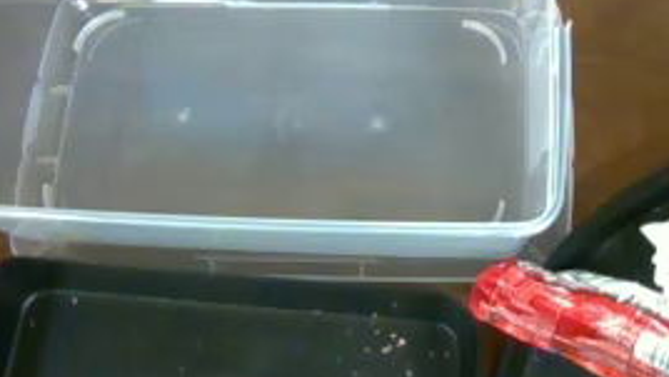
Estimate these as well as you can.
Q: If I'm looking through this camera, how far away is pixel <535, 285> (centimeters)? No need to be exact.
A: 41
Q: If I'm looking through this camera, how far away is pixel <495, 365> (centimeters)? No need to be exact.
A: 44
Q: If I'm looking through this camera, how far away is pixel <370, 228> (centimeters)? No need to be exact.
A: 37
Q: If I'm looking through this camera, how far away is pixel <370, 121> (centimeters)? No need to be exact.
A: 50
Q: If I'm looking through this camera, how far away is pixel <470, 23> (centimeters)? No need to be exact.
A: 51
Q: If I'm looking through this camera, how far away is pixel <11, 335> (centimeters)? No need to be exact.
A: 48
